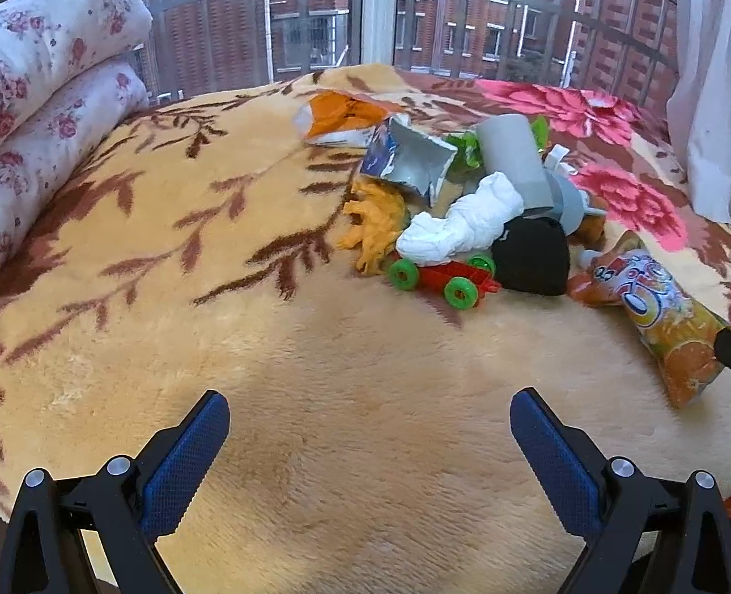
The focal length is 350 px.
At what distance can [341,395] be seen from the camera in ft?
0.53

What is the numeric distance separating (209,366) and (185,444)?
95 mm

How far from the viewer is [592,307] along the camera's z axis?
21.4 centimetres

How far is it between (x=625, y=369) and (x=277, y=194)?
296 millimetres

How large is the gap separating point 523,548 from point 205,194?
0.35 m

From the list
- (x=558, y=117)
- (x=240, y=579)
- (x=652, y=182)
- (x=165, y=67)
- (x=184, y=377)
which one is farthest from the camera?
(x=165, y=67)

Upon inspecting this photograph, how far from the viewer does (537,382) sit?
0.16 meters

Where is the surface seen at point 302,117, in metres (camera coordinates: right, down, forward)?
(-0.065, -0.184, 0.321)

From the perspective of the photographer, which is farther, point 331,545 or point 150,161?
point 150,161

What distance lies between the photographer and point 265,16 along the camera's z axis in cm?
53.2

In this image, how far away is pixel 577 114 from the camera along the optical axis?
509mm

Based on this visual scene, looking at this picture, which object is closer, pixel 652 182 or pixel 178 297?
pixel 178 297

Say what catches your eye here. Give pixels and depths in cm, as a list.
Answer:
- yellow plush (374, 225): 24.1 cm

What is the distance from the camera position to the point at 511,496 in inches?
4.79

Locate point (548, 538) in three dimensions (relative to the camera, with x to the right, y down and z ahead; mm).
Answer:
(79, 104, 108)

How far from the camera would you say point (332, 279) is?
22.6 cm

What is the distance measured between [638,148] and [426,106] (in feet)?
1.35

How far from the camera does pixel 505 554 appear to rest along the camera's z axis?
0.11 meters
